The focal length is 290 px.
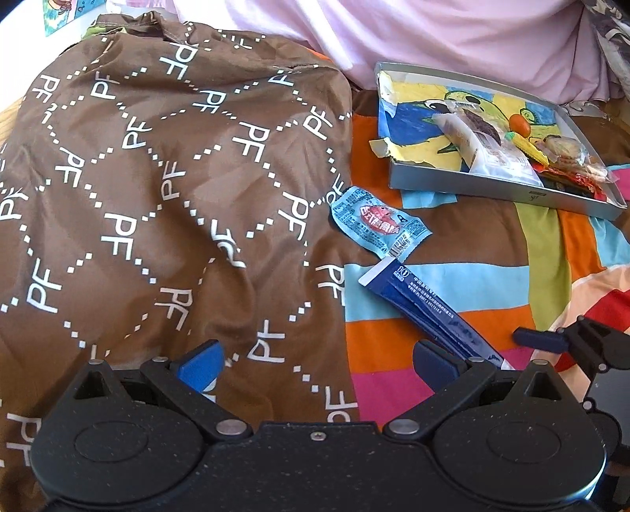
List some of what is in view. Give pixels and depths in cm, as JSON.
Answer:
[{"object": "dark-blue stick", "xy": [426, 306], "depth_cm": 22.3}, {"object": "brown cloth", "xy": [158, 177], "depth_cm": 20.0}, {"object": "striped sheet", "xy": [452, 284], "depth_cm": 24.2}, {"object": "grey tray", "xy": [491, 189], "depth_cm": 25.7}, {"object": "light-blue packet", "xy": [378, 223], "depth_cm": 26.7}, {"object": "white wrapper", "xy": [484, 151], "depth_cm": 24.4}]

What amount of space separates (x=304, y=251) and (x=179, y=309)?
108 mm

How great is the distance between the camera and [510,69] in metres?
0.341

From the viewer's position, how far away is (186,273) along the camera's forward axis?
19.9cm

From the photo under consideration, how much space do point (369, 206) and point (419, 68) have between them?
0.949ft

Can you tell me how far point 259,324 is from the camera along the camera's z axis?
20.1 cm

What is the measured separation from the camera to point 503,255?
25.4 cm

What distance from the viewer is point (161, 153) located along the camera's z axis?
0.654 feet

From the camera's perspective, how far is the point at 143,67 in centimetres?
16.7

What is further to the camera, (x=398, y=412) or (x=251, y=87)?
(x=251, y=87)

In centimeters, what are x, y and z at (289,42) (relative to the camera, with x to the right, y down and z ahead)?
(-3.4, -27.5, 27.4)

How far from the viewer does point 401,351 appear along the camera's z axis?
0.219 metres

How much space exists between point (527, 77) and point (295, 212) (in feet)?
1.705

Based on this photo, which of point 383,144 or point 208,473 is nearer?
point 208,473

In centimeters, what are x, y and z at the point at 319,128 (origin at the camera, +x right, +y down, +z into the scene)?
(0.2, -13.1, 24.9)

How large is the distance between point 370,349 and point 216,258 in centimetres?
13.0

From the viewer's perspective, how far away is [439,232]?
0.889 feet

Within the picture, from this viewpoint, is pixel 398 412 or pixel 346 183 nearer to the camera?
pixel 398 412
